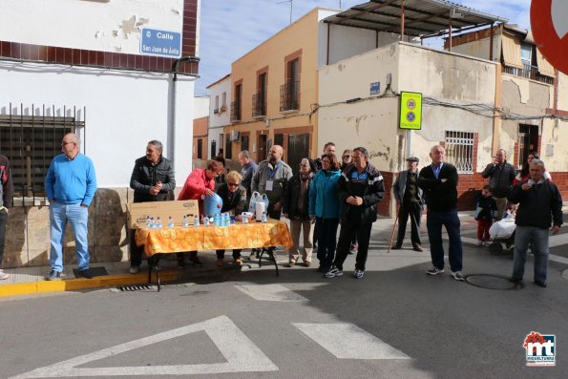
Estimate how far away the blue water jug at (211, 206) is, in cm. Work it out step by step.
Endpoints: (213, 192), (213, 217)
Real size ≈ 34.9 cm
Size in the image = 217 - 192 = 25 px
Focal length ≈ 470 px
Depth = focal length · real size / size in the image = 470 · 34.9 / 25 = 656.1 cm
